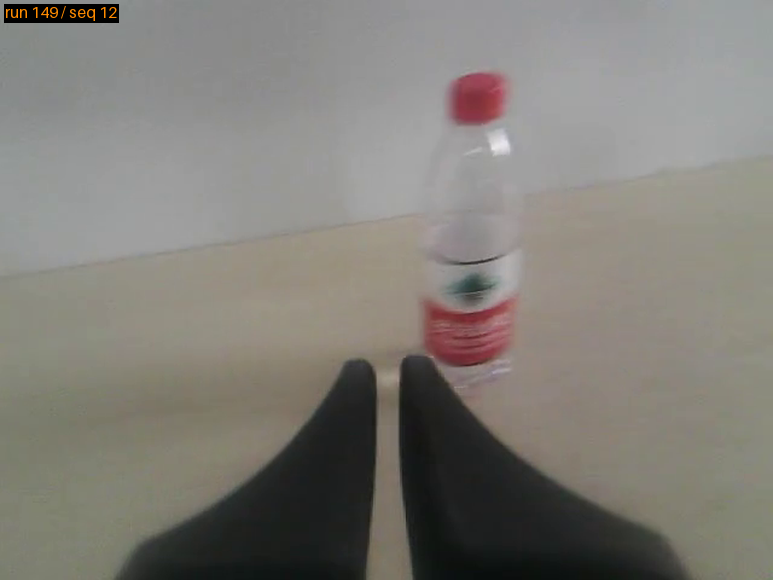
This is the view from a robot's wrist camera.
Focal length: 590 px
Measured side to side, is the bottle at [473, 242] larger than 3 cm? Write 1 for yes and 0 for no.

1

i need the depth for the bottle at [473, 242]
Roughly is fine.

37 cm

